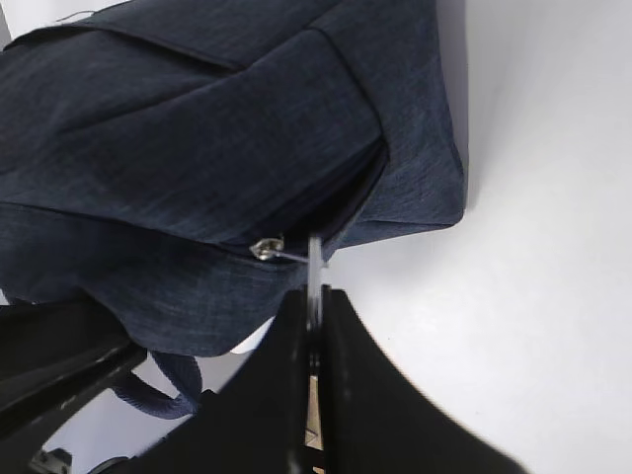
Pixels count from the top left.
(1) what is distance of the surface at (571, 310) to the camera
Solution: 23.0 centimetres
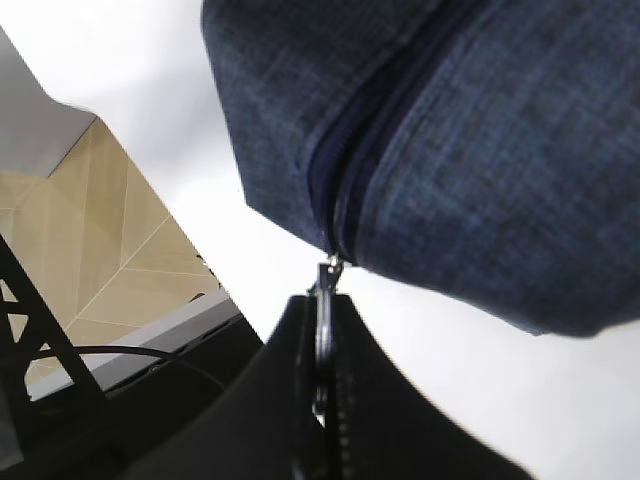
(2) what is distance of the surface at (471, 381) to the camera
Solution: 24.5 centimetres
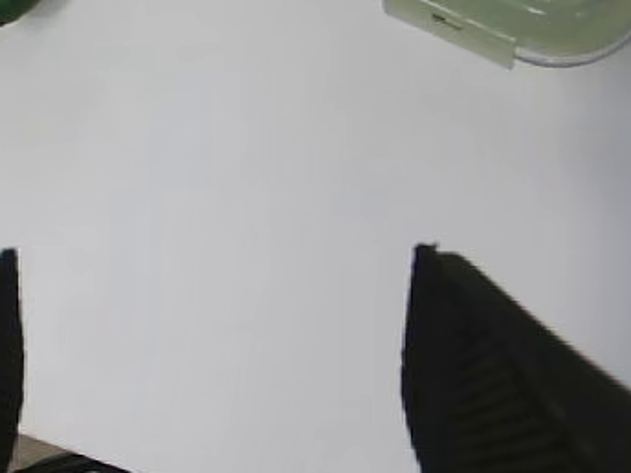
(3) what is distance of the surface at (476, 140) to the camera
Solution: 33.4 centimetres
